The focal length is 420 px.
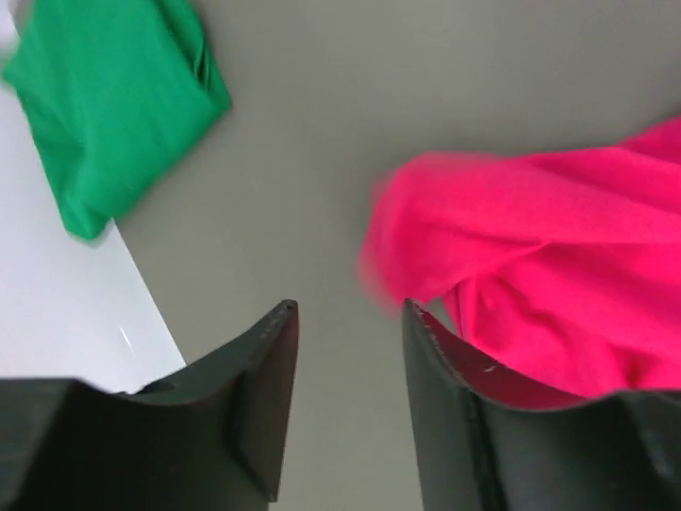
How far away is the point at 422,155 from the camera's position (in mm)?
226

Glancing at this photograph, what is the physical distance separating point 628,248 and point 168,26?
309 mm

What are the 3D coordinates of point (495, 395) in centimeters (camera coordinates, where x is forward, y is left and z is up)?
(6.6, -2.4, -2.2)

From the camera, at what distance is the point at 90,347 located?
15.90 inches

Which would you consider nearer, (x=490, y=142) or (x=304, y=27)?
(x=490, y=142)

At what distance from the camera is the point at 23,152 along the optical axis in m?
0.437

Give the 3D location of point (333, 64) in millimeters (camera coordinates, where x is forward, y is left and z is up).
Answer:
(242, 7, 112)

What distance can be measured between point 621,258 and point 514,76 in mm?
96

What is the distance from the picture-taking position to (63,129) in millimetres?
367

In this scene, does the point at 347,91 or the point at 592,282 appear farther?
the point at 347,91

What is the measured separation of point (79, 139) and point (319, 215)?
0.247 metres

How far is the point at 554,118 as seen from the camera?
7.47 inches

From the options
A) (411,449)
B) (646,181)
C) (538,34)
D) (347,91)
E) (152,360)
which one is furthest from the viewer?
(152,360)

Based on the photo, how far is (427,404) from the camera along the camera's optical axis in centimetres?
10.1

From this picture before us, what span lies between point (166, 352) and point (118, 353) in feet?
0.202

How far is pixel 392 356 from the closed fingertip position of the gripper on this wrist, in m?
0.126

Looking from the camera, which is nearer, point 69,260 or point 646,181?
point 646,181

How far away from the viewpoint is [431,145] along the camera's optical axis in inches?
8.76

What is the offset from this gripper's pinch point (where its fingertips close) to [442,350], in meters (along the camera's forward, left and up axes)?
(-0.053, -0.021, -0.003)

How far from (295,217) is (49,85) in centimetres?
26.2

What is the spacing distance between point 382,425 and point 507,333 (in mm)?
119

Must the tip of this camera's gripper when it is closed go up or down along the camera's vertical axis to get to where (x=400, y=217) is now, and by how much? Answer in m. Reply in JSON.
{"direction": "up", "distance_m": 0.039}

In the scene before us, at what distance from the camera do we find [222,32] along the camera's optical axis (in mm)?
281

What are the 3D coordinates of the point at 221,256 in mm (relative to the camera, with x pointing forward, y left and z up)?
(328, 98, 0)

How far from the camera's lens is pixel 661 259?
0.572 feet

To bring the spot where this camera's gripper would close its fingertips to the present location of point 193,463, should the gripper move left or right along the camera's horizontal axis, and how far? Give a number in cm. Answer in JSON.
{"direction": "left", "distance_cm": 2.3}

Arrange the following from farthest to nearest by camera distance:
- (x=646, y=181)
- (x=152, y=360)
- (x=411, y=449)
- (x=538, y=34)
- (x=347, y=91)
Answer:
(x=152, y=360), (x=411, y=449), (x=347, y=91), (x=538, y=34), (x=646, y=181)
